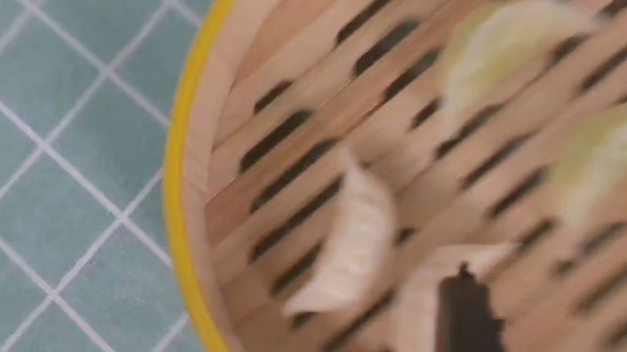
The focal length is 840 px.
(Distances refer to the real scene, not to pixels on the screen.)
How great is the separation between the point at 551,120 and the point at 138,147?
15.8cm

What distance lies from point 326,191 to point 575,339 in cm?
8.6

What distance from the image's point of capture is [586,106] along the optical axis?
0.860ft

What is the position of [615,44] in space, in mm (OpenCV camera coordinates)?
(93, -41, 263)

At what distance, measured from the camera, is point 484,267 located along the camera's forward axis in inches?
10.17

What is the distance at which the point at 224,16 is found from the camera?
0.857ft

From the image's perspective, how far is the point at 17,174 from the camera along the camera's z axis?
0.338m

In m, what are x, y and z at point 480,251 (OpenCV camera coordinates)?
(0.051, 0.023, 0.259)

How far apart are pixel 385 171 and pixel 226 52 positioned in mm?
64

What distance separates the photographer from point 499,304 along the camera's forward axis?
10.07 inches

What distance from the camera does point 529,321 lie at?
0.254 metres

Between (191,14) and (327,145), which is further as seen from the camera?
(191,14)

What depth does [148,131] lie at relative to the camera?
13.01 inches

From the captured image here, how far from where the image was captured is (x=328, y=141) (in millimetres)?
278

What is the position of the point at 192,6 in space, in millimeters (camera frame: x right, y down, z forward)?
(-49, -68, 334)

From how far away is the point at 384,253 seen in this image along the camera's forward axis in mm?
255

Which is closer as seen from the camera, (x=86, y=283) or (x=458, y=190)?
(x=458, y=190)

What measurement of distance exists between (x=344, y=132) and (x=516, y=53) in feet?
0.194

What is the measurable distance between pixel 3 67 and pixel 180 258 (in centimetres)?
15.0

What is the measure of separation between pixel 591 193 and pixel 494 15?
6.2 centimetres

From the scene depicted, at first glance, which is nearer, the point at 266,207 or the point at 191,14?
the point at 266,207
